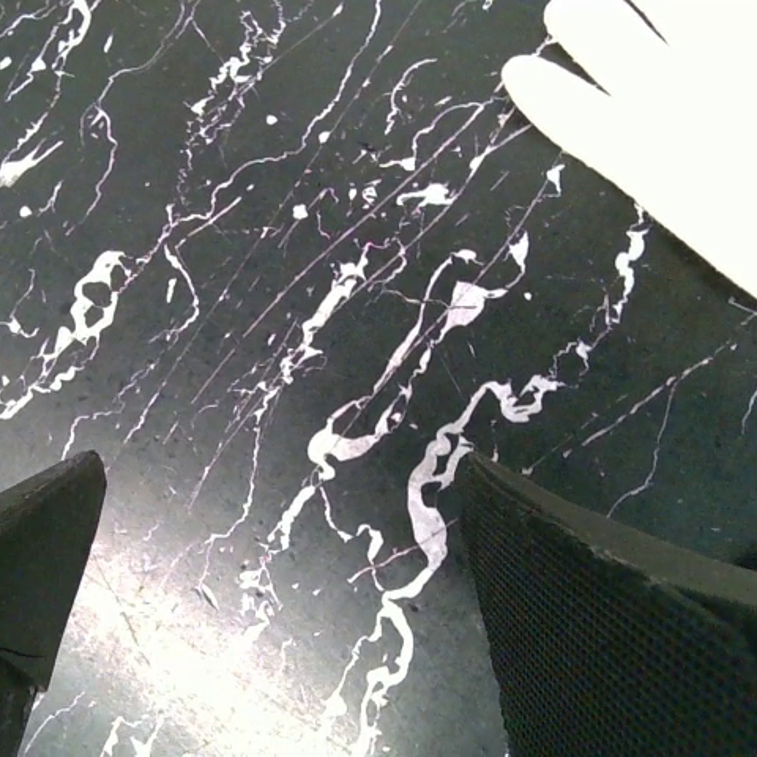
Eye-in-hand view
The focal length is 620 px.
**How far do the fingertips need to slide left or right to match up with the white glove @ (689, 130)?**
right: 5.9in

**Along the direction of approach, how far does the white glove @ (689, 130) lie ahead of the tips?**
5.5in

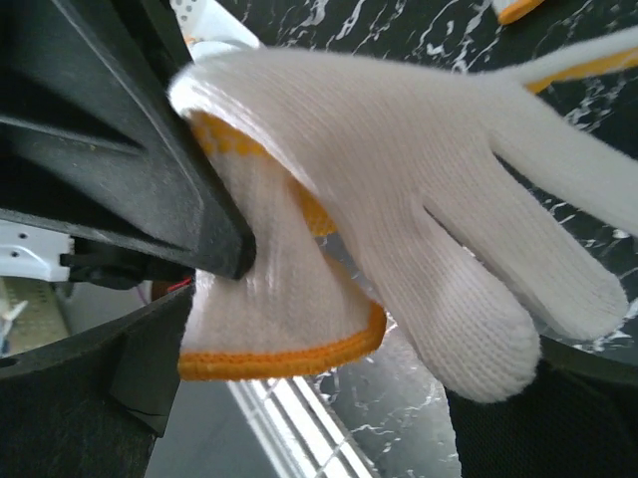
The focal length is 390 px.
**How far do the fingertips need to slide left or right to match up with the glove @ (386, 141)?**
right: 0.7in

